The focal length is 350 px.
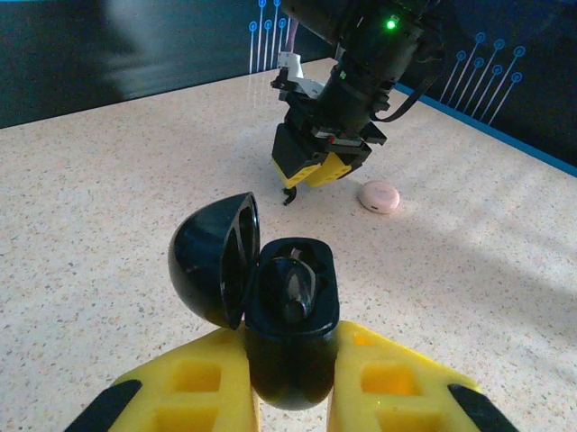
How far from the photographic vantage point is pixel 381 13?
0.282 meters

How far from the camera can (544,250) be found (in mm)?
423

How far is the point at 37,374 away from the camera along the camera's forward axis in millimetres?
247

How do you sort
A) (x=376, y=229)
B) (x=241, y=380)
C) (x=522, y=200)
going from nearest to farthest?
(x=241, y=380)
(x=376, y=229)
(x=522, y=200)

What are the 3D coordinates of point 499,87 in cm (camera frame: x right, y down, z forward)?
(39.6, -23.9, 65.0)

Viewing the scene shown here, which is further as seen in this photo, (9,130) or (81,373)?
(9,130)

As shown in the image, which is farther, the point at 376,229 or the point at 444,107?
the point at 444,107

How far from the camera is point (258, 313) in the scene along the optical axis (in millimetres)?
70

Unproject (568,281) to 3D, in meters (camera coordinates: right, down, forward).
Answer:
(0.315, 0.074, 0.391)

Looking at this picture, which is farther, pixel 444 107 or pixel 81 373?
pixel 444 107

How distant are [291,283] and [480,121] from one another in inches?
30.06

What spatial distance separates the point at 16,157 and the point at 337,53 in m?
0.684

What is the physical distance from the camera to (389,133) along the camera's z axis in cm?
58.6

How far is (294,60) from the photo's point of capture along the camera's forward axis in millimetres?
378

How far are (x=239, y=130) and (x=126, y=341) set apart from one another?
34.6 cm

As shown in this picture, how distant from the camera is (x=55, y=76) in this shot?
46.3 centimetres

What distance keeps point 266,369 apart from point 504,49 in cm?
75.5

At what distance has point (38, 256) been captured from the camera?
1.043ft

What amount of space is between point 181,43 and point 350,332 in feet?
1.960

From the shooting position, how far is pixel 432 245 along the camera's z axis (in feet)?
1.323

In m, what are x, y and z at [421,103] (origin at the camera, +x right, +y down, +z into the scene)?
(0.267, -0.226, 0.701)

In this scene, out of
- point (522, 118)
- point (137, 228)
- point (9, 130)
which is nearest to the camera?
point (137, 228)

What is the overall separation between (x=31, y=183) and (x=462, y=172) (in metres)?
0.568
